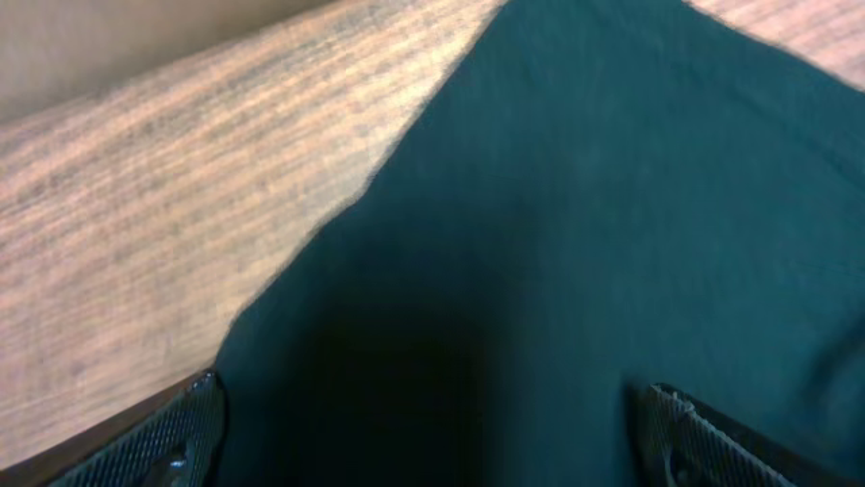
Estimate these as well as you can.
- side-to-side offset of the dark cloth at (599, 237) from fingertips
I need it in cm. Just the number. Count right as positive.
= 4.6
- How far is it, along the gripper's heading, from the fingertips to the dark cloth (cm)? Just the number.
= 3.7
- Per the end effector's camera, does it need to go up or down to point at the dark cloth?
= up
